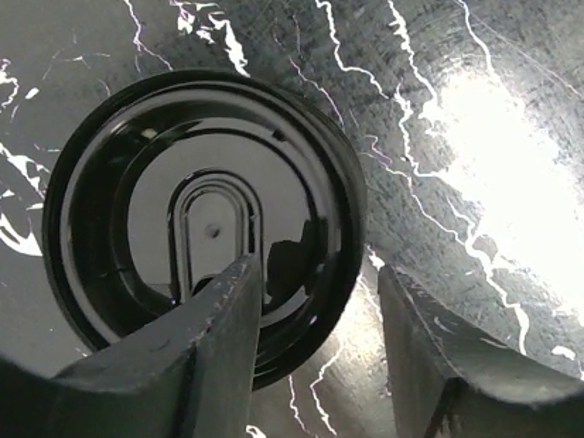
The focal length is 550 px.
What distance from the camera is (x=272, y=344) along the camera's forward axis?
0.515 ft

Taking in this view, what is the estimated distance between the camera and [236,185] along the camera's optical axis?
159mm

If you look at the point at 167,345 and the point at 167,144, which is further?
the point at 167,144

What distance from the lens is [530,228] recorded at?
23.8 centimetres

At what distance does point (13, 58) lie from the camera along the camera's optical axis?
9.07 inches

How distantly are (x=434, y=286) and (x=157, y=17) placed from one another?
0.165 meters

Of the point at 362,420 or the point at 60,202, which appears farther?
the point at 362,420

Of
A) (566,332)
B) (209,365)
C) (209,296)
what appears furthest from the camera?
(566,332)

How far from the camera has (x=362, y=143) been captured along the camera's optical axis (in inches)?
9.13

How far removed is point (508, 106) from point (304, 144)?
0.379 ft

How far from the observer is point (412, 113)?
22.7cm

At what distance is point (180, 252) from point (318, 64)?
10.3 centimetres

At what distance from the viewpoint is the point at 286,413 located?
273 mm

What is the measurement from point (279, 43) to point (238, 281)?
0.132 meters

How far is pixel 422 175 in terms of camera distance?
23.4 centimetres

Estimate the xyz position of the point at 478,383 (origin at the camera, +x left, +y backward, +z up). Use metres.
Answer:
(-0.023, -0.065, -0.020)

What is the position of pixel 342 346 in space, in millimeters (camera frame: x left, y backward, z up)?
(-24, -261, -60)

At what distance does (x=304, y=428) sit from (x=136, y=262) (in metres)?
0.147

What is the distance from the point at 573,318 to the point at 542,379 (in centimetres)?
20.8

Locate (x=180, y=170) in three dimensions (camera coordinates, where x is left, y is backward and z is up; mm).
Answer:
(32, -163, 14)

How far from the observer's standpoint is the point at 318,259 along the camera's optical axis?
154 millimetres

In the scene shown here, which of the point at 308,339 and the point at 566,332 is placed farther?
the point at 566,332

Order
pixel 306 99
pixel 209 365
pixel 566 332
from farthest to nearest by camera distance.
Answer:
pixel 566 332, pixel 306 99, pixel 209 365
